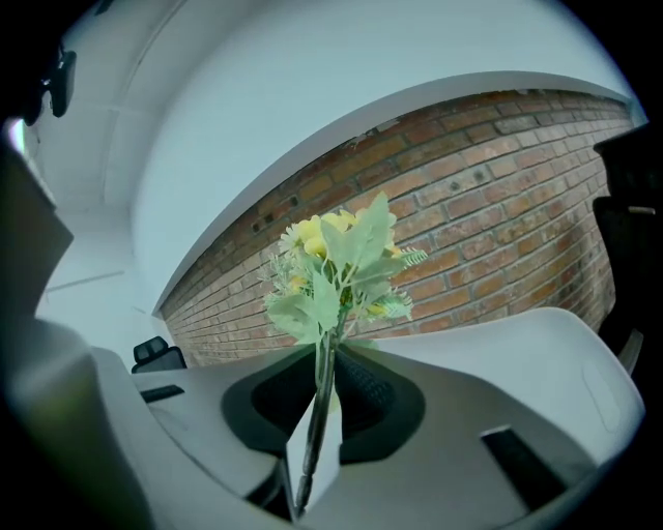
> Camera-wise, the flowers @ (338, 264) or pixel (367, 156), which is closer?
the flowers @ (338, 264)
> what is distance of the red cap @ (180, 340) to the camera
no red cap in view
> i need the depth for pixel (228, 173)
38.7 cm
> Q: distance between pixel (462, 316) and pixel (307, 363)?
48.9 cm
